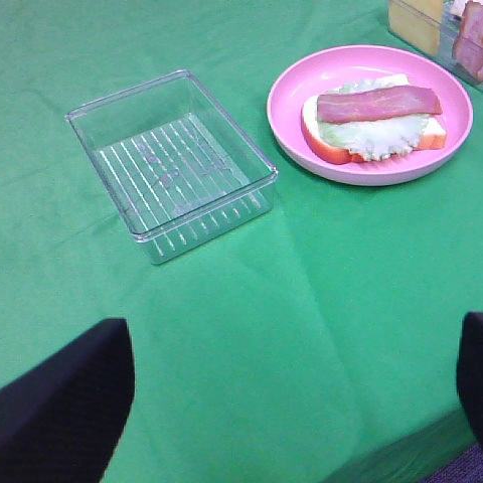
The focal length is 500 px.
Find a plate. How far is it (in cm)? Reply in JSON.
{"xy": [326, 69], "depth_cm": 57.6}
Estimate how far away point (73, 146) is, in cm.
52.7
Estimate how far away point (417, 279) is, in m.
0.415
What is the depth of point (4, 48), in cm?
64.9
